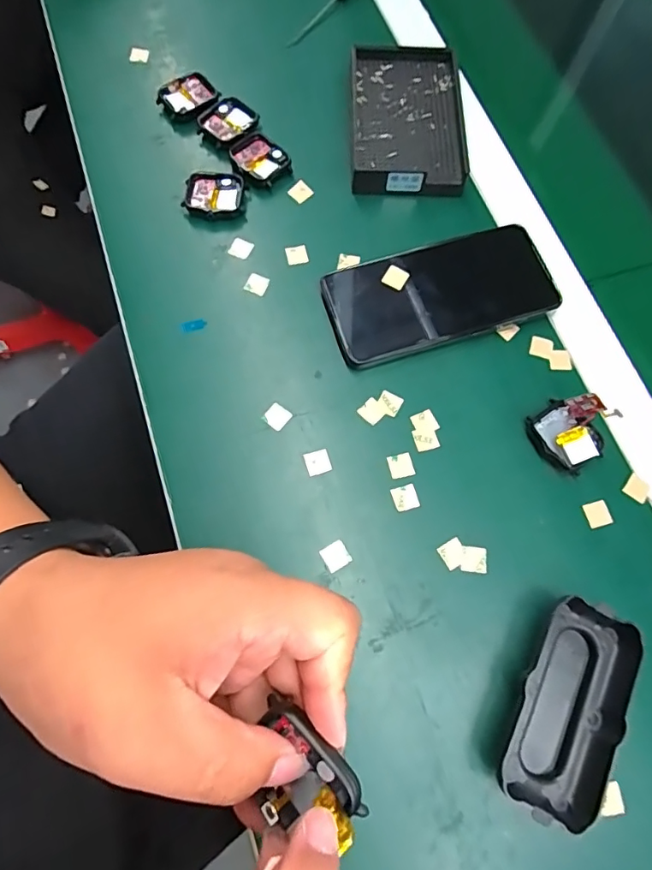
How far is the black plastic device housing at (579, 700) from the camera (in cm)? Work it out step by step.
Edges: (604, 614), (539, 811)
Real span ≈ 11.6 cm
Span in pixels = √((604 - 539)² + (811 - 614)²) = 207 px
Focal length ≈ 500 px
Depth = focal length · real span / span in pixels = 500 · 11.6 / 207 = 28.0 cm
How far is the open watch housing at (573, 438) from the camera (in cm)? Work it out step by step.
Edges: (541, 458), (615, 409)
Real span ≈ 5.8 cm
Span in pixels = √((615 - 541)² + (458 - 409)²) = 89 px
Depth = focal length · real span / span in pixels = 500 · 5.8 / 89 = 32.6 cm
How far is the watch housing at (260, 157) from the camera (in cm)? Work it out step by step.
Edges: (244, 137), (275, 182)
Real span ≈ 4.4 cm
Span in pixels = √((275 - 244)² + (182 - 137)²) = 55 px
Depth = focal length · real span / span in pixels = 500 · 4.4 / 55 = 40.0 cm
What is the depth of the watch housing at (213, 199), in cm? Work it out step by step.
Edges: (181, 202), (244, 202)
Real span ≈ 4.9 cm
Span in pixels = 244 - 181 = 63 px
Depth = focal length · real span / span in pixels = 500 · 4.9 / 63 = 38.9 cm
